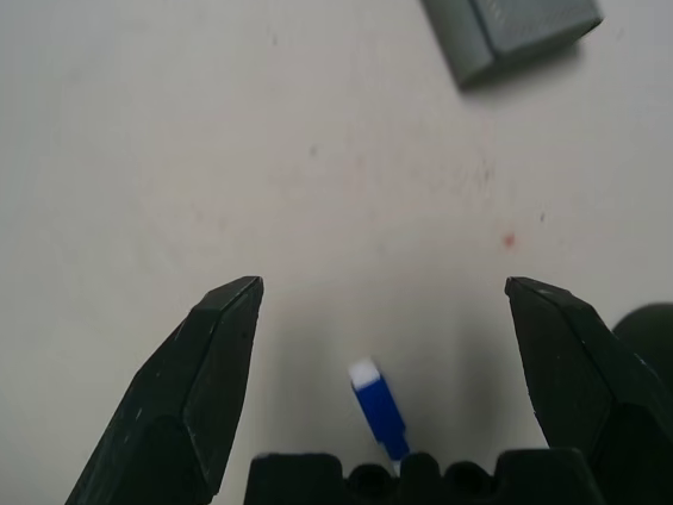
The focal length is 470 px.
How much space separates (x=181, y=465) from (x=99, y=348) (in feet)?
0.375

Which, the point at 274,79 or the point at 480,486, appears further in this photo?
the point at 274,79

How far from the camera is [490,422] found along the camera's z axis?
195mm

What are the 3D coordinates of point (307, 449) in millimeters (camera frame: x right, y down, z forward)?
(-11, 78, 185)

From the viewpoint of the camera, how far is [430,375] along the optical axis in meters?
0.192

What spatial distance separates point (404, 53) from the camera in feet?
0.633

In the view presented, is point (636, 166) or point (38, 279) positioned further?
point (636, 166)

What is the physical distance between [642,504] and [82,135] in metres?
0.194

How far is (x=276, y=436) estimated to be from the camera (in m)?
0.184

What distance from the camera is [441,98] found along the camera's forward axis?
195 millimetres

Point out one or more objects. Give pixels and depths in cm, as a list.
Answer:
- blue-white pen (379, 413): 18.5 cm

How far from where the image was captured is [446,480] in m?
0.060

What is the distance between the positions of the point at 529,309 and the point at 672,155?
6.00 inches

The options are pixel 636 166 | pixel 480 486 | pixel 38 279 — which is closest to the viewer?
pixel 480 486

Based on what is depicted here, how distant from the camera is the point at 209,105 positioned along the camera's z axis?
0.182 m

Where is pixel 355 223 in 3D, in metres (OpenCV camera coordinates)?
(0.008, -0.012, 0.189)

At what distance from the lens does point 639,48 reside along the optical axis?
207 millimetres

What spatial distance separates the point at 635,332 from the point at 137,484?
190 millimetres
